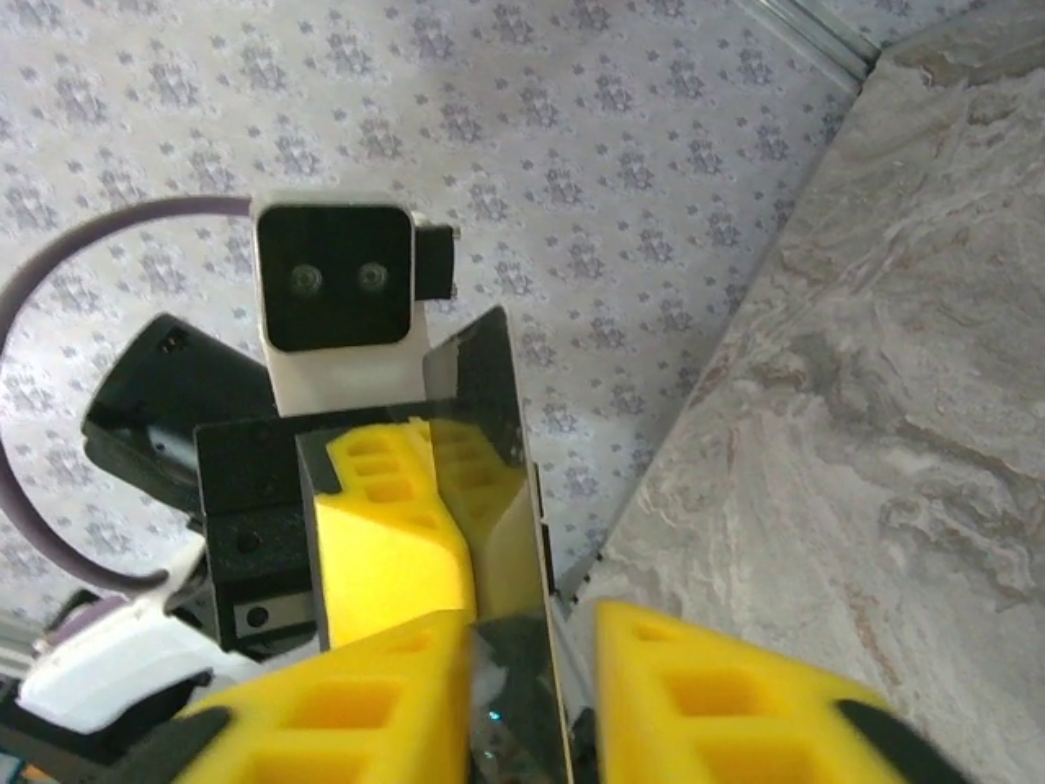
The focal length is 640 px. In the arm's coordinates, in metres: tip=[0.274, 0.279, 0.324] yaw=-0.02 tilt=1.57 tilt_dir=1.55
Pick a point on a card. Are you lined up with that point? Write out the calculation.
Card: at (482, 425)
Going straight down, the gripper lands at: (546, 641)
Gap right in the picture ≈ 0.014 m (measured in the arm's xy plane; from this camera angle, the point appears left of the landing spot)
Gap up in the picture ≈ 0.023 m
Picture right, in the arm's axes = (cos(yaw), sin(yaw)) = (cos(-0.02), sin(-0.02)) = (1.000, -0.020)
Picture up, in the arm's axes = (-sin(yaw), cos(yaw)) = (0.020, 1.000)
Move = gap right × picture right + gap up × picture up = 0.014 × (1.000, -0.020) + 0.023 × (0.020, 1.000) = (0.014, 0.023) m
Goal = tip + move = (0.274, 0.279) + (0.014, 0.023) = (0.288, 0.302) m
Distance to move = √(0.014² + 0.023²) = 0.027 m
Lined up (within 0.02 m)? 0.027 ≥ 0.02, so no
